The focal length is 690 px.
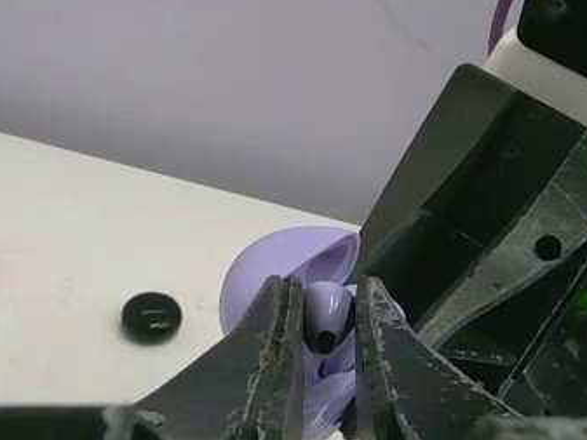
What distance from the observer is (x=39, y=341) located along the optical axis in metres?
0.546

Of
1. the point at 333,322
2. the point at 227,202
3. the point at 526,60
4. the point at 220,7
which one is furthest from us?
the point at 227,202

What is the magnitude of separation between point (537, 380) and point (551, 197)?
275 millimetres

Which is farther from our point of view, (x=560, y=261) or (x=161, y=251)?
(x=161, y=251)

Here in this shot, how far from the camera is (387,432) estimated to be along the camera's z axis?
0.070 metres

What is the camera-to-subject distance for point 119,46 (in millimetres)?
735

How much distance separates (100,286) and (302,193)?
0.269 m

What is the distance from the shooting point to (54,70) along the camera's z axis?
0.768 meters

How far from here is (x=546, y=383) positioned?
437 millimetres

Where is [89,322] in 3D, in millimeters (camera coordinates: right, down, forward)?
(-166, 84, 569)

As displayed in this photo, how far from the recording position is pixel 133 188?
2.392ft

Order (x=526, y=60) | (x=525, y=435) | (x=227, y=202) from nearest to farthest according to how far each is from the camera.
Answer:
(x=525, y=435), (x=526, y=60), (x=227, y=202)

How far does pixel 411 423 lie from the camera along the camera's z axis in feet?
0.237

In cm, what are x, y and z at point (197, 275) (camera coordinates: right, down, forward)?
(-8.8, 5.1, 63.7)

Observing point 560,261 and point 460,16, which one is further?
point 460,16

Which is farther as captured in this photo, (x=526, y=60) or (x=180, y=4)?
(x=180, y=4)

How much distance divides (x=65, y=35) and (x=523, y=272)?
666mm

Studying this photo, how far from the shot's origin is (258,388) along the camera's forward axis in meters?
0.087

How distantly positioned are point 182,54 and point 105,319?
0.299m

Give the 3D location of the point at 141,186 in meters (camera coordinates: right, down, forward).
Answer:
(-0.160, -0.035, 0.735)

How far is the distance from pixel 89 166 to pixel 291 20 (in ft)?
0.881

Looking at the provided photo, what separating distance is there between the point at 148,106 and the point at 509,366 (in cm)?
62.3

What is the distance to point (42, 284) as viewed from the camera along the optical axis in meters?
0.595
